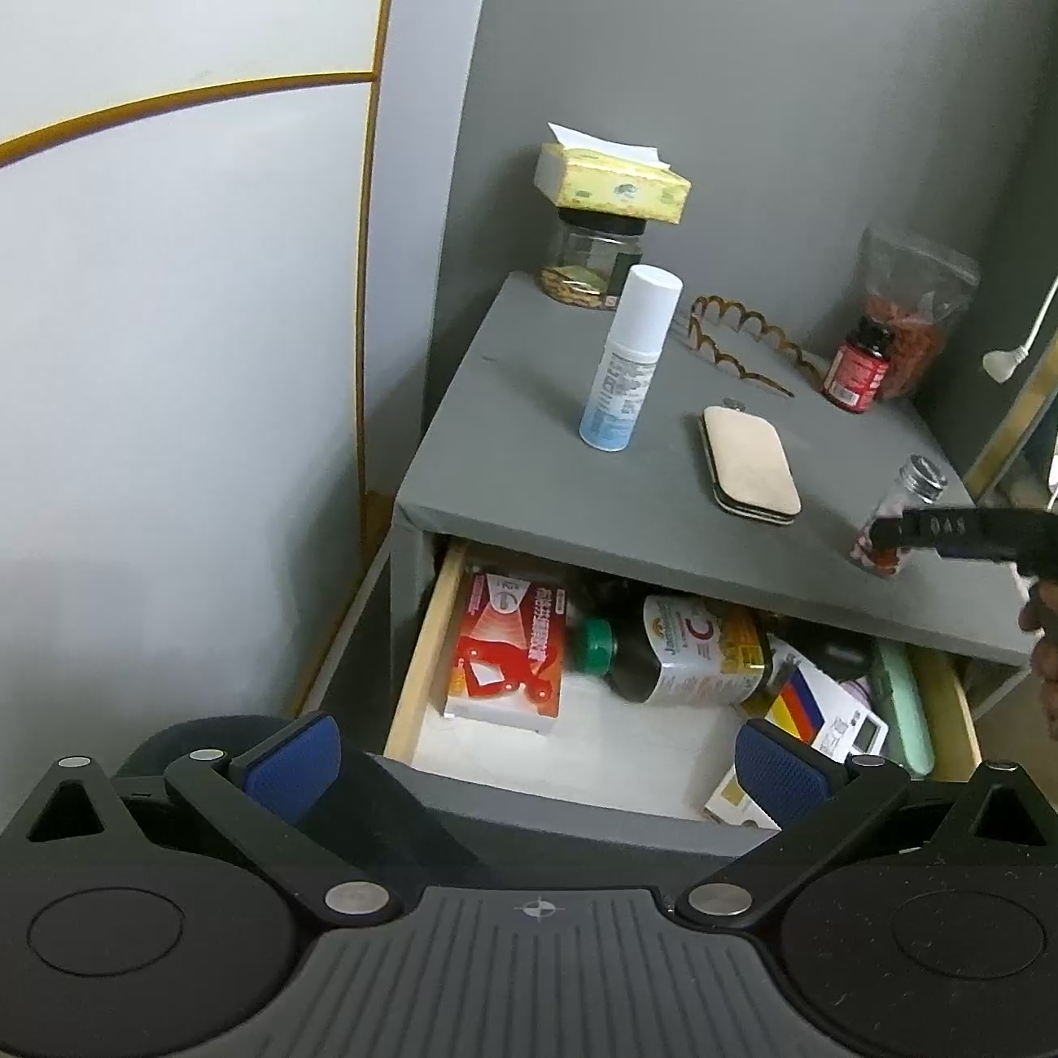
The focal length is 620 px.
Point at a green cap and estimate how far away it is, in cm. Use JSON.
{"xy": [592, 659], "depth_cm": 43.0}
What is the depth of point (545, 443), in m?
0.415
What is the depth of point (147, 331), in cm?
24.8
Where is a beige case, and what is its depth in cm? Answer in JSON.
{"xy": [746, 453], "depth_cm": 42.7}
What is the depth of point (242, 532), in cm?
43.8
